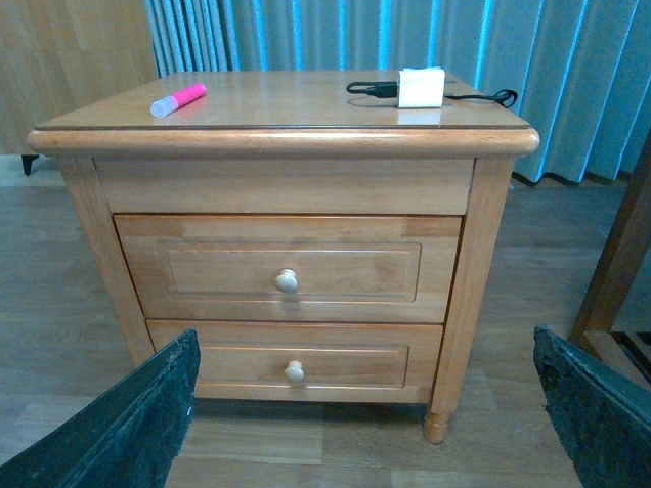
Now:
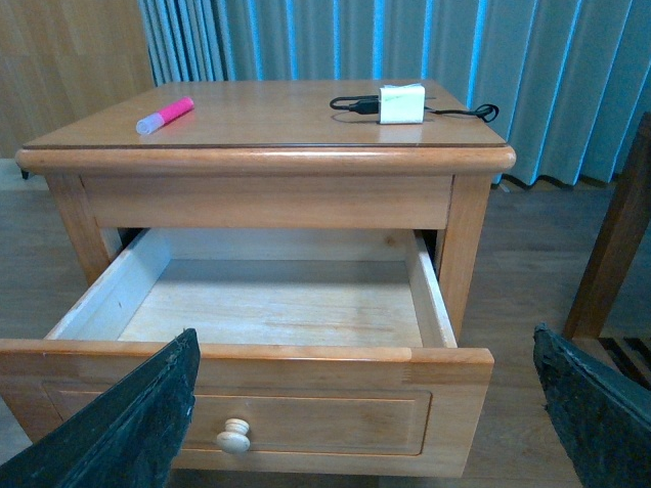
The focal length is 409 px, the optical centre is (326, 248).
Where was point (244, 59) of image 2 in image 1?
[249, 55]
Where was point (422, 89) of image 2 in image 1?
[442, 72]
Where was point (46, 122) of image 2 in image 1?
[49, 117]
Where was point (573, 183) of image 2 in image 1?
[578, 180]
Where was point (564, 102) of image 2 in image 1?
[570, 99]
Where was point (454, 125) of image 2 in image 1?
[474, 109]
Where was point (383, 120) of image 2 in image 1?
[401, 104]
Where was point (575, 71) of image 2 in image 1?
[582, 67]
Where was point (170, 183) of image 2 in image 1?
[185, 166]
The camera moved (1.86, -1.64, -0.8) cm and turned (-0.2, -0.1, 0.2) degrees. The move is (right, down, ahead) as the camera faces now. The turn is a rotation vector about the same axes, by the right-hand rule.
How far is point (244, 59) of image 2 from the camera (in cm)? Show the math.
Same point in image 1: (249, 55)
Lens distortion: small
With the camera's turn undone = (249, 55) rotated by (0.2, 0.1, -0.2) degrees = (249, 54)
Disparity in x = 249 − 244 = 5 px, too small to triangulate
Depth by eye ≈ 131.5 cm
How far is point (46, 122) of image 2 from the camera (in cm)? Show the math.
Same point in image 1: (49, 117)
Lens distortion: small
With the camera's turn undone = (49, 117) rotated by (0.2, 0.1, -0.2) degrees = (49, 117)
Disparity in y = 117 − 122 = -5 px, too small to triangulate
Depth by eye ≈ 150.7 cm
